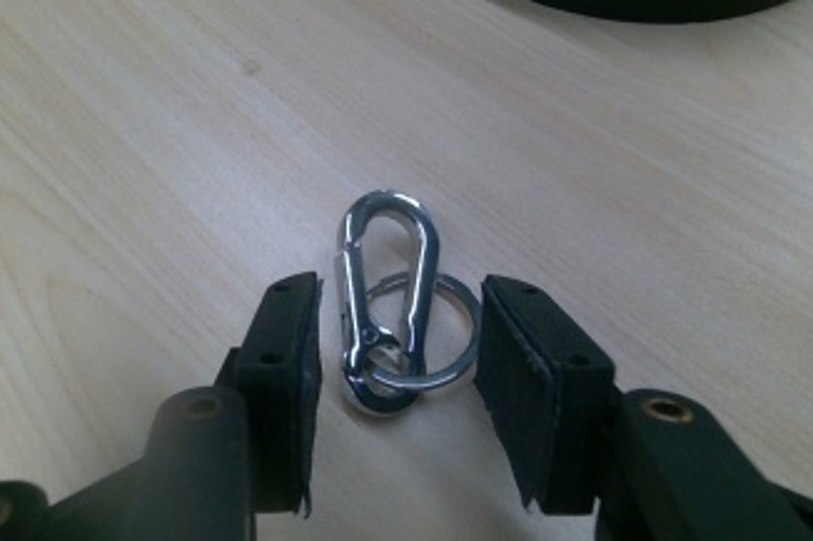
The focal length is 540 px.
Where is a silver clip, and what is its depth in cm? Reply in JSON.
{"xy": [385, 392], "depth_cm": 11.8}
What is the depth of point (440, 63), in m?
0.157
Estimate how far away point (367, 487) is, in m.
0.114
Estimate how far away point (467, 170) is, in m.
0.142
